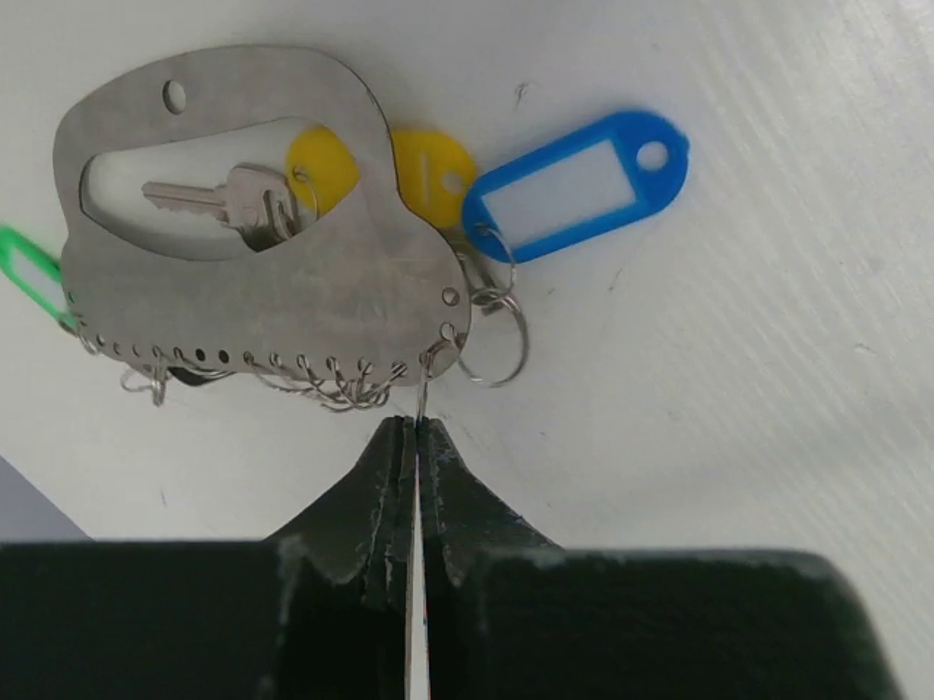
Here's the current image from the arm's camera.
(1) Which way should a virtual pan shift the view, left or right, so that the keys at (225, 201) drifts toward the centre?
Solution: Left.
(2) Tap the keys at (225, 201) on its side nearest the green tag at (25, 267). Does it scoot left or right as the camera sees it?
Solution: Right.
(3) If the green tag at (25, 267) slid steadily leftward across the picture while the blue tag at (572, 183) stayed put, would their side-to-side gap shrink at first?
Solution: No.
(4) If an editor dragged the two together until they overlapped, respecting occlusion by depth, which of the blue tag at (572, 183) or the green tag at (25, 267) would stay fully visible?
Solution: The blue tag.
(5) If a background remover erased everything farther away than the nearer of the blue tag at (572, 183) and the green tag at (25, 267), would the blue tag at (572, 183) be erased?
Solution: No.
